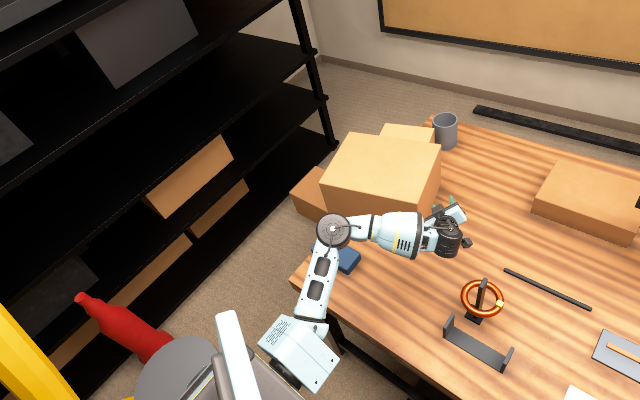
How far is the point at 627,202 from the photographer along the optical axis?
1.252 metres

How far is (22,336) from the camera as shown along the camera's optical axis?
1219 mm

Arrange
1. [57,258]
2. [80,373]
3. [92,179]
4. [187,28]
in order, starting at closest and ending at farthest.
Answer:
[57,258] → [187,28] → [92,179] → [80,373]

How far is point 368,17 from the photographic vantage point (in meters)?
3.197

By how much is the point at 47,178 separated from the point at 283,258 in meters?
1.414

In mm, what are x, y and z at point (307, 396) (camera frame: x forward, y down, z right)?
(1888, 967, -62)

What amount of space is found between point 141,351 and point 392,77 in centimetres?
288.5

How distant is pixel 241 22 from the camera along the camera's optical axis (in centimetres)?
194.3

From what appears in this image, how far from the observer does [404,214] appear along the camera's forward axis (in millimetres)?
1047

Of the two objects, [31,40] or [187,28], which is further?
[187,28]

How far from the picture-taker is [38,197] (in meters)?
2.039

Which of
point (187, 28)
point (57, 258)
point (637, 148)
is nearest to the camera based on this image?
point (57, 258)

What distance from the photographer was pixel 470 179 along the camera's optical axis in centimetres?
157.0

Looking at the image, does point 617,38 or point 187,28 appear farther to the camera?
point 617,38

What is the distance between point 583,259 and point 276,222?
6.003 ft

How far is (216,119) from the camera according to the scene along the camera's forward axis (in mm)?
2149

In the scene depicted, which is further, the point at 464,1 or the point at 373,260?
the point at 464,1

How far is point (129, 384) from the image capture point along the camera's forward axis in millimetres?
2132

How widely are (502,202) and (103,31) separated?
1.764 meters

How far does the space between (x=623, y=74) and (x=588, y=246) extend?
1640mm

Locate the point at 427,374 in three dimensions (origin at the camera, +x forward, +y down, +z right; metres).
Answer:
(1.135, 0.516, 0.318)

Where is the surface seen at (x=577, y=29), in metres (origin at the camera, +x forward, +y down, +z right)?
(2.224, -0.988, 1.493)

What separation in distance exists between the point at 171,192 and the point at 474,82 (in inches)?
92.92
